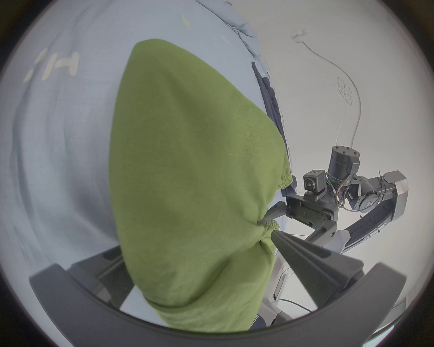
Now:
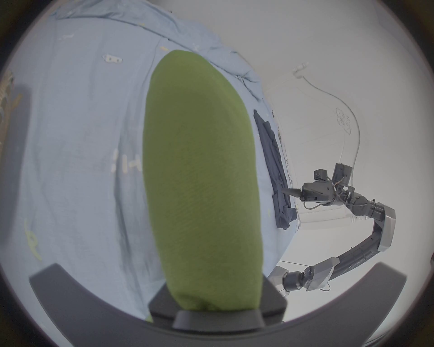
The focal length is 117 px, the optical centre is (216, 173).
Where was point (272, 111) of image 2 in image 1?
[268, 72]
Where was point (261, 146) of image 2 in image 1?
[262, 100]
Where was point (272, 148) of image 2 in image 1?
[272, 106]
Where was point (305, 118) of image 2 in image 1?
[304, 83]
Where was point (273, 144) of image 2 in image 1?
[272, 103]
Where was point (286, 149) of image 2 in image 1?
[283, 114]
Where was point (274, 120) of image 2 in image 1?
[270, 82]
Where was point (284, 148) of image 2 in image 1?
[281, 112]
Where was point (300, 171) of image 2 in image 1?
[298, 138]
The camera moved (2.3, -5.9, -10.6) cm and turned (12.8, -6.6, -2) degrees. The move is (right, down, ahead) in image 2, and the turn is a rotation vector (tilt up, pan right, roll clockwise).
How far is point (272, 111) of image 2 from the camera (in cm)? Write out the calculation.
Match in image 1: (268, 72)
Lens distortion: too large to triangulate
Estimated depth ~ 96.9 cm
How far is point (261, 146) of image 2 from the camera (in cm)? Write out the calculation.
Match in image 1: (262, 100)
Lens distortion: too large to triangulate
Estimated depth ~ 52.5 cm
